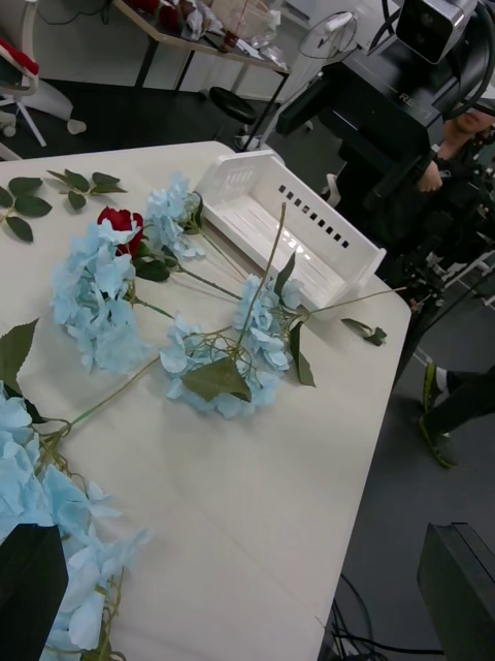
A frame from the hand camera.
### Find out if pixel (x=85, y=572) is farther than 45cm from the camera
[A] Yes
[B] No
[B] No

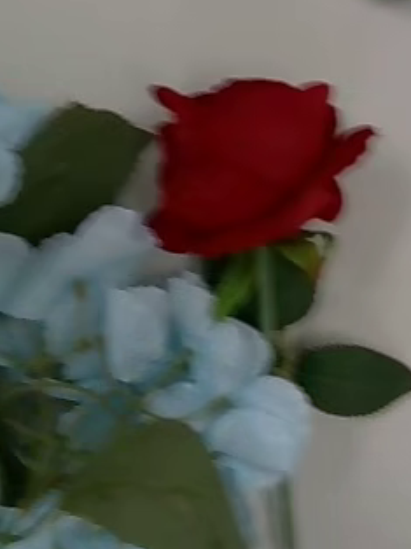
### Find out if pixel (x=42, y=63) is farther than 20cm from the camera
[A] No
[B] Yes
[B] Yes

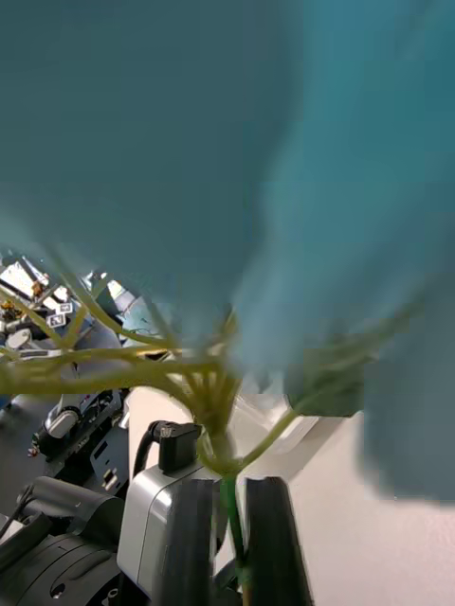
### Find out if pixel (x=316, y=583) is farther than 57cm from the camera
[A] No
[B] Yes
[A] No

